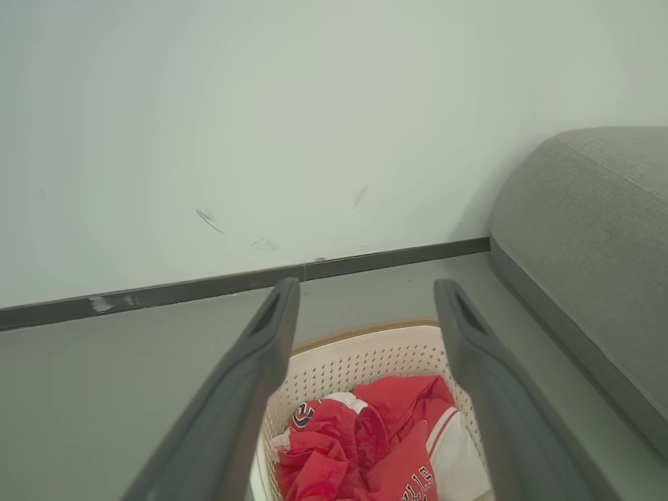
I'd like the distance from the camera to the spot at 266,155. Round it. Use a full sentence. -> The distance from the camera to the spot at 266,155 is 51 cm.
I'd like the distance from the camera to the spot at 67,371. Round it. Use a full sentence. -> The distance from the camera to the spot at 67,371 is 53 cm.
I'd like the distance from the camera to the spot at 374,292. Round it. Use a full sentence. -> The distance from the camera to the spot at 374,292 is 67 cm.
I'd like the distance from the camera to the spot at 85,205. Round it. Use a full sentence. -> The distance from the camera to the spot at 85,205 is 49 cm.
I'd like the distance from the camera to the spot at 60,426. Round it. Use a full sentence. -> The distance from the camera to the spot at 60,426 is 47 cm.
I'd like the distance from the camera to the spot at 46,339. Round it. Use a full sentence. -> The distance from the camera to the spot at 46,339 is 56 cm.
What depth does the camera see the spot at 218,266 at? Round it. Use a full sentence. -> In camera coordinates, the spot at 218,266 has a depth of 62 cm.
